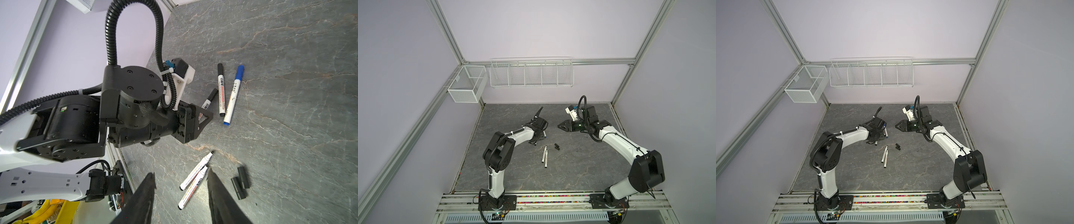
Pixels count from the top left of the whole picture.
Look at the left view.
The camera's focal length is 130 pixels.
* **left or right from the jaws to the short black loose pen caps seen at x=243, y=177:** right
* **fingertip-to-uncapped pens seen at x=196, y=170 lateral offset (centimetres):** 4 to the right
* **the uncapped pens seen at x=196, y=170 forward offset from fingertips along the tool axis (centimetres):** 14
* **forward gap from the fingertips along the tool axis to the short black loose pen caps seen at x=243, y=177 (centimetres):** 9
